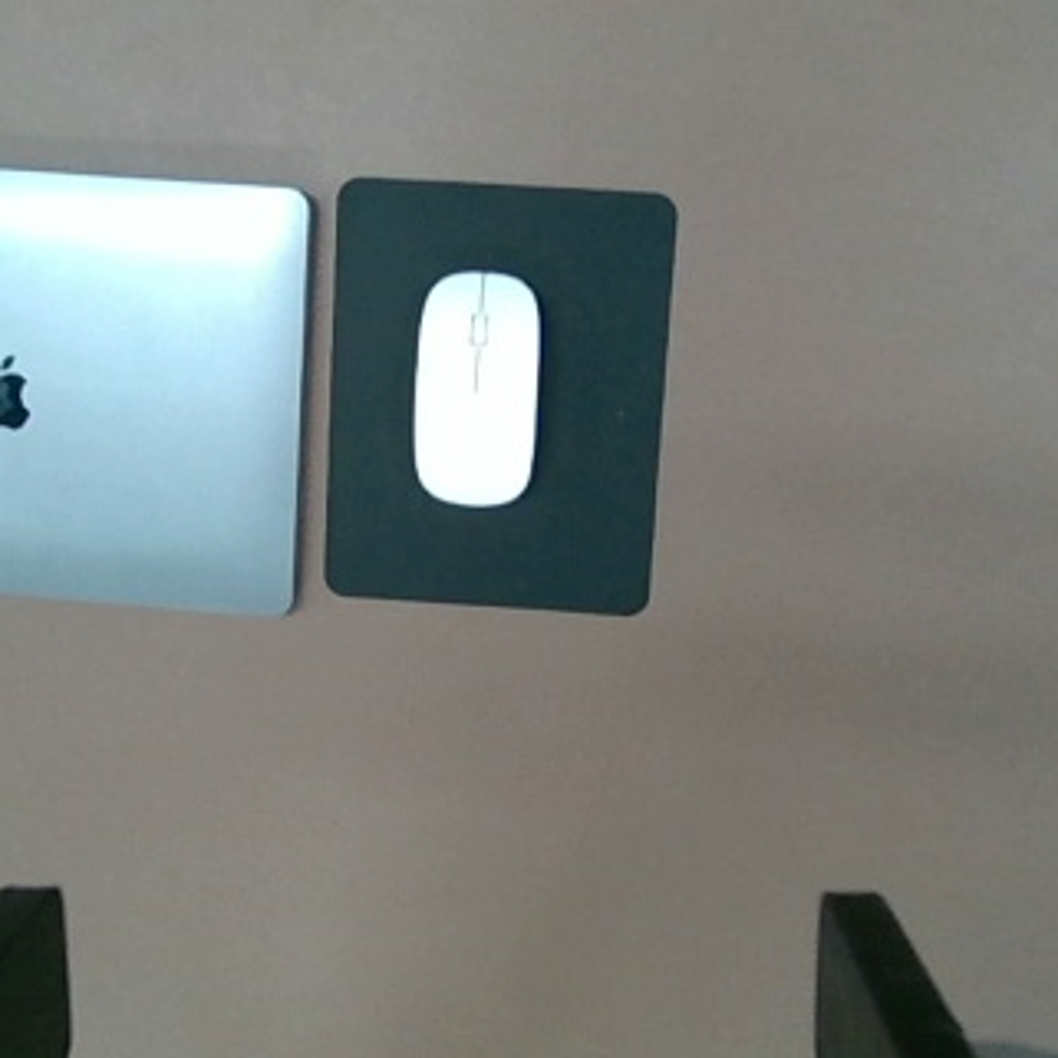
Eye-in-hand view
- Which way should a wrist camera swing, left or right, to re-center its view from the laptop to the mouse?
- right
- Facing the camera, which way do I nudge the laptop so it gets nearer the mouse, my right or left?
- left
